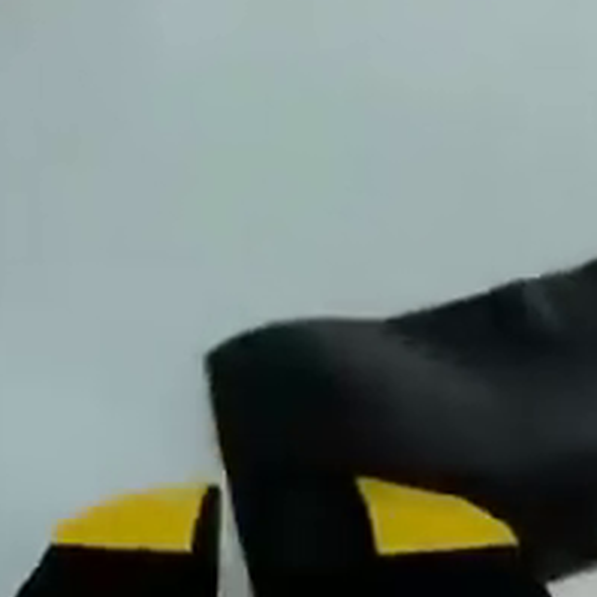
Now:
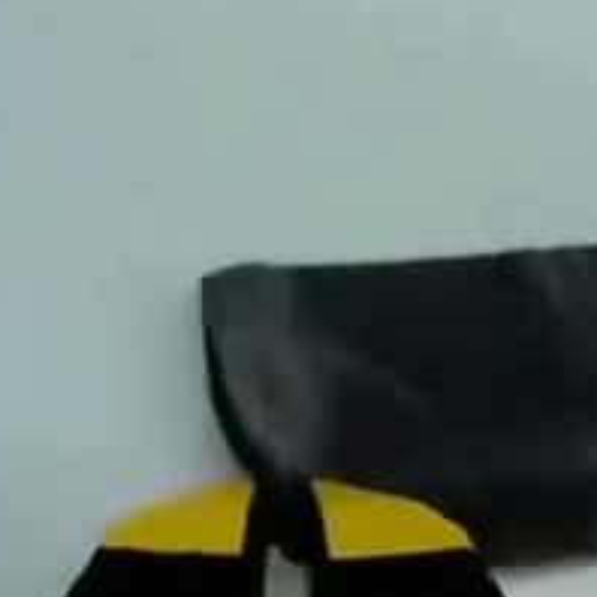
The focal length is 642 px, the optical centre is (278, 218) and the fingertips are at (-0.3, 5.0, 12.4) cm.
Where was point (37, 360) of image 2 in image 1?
[58, 433]
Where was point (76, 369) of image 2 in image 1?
[96, 438]
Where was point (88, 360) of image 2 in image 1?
[106, 428]
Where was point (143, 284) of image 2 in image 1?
[153, 351]
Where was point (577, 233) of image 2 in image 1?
[566, 257]
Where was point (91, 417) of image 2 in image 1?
[114, 481]
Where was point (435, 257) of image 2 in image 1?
[438, 304]
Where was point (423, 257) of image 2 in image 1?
[427, 305]
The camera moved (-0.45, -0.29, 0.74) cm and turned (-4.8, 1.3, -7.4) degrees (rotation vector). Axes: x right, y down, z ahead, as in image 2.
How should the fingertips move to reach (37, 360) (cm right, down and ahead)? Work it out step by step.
Same point in image 1: (58, 433)
Lens distortion: too large to triangulate
Depth ≈ 18.4 cm
Right of the camera ≈ -7.4 cm
Down from the camera ≈ 4.3 cm
Offset = (right, down, depth) - fingertips = (-7.4, 4.3, 18.4) - (-0.3, 5.0, 12.4) = (-7.1, -0.7, 6.0) cm
Would closing now pinch that exact spot? no
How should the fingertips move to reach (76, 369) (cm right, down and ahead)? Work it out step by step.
Same point in image 1: (96, 438)
Lens distortion: too large to triangulate
Depth ≈ 18.1 cm
Right of the camera ≈ -6.0 cm
Down from the camera ≈ 4.5 cm
Offset = (right, down, depth) - fingertips = (-6.0, 4.5, 18.1) - (-0.3, 5.0, 12.4) = (-5.7, -0.5, 5.7) cm
Would closing now pinch that exact spot? no
